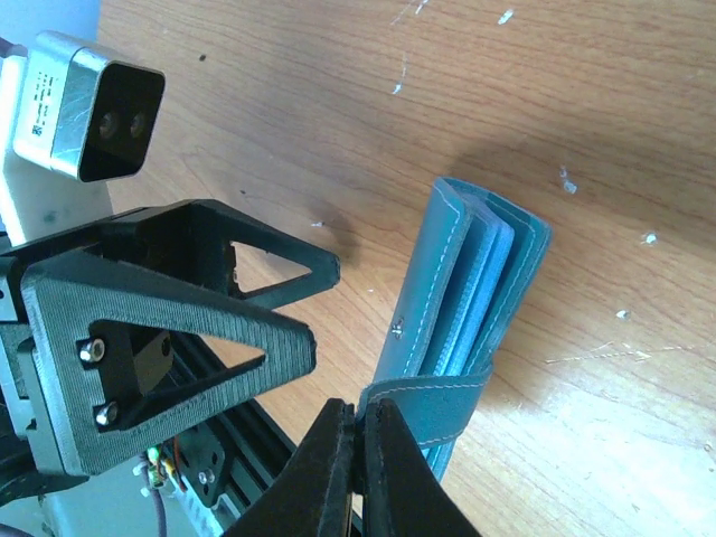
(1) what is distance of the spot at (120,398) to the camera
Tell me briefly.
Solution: 13.4 centimeters from the camera.
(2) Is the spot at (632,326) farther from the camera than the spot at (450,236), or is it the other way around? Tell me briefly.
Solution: I'd go with the spot at (632,326).
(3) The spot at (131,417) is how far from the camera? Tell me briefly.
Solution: Roughly 13.5 centimeters from the viewpoint.
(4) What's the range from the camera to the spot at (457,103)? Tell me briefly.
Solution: Its depth is about 18.4 centimeters.
